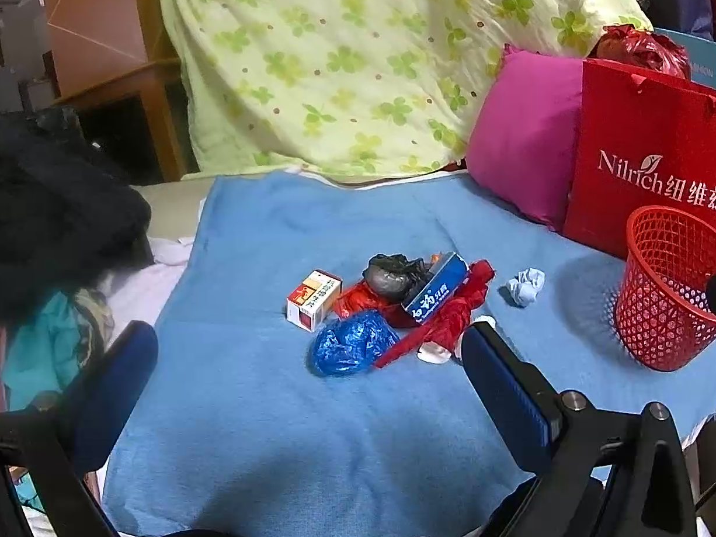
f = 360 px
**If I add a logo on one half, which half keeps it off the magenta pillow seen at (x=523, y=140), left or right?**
left

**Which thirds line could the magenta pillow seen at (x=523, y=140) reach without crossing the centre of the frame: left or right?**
right

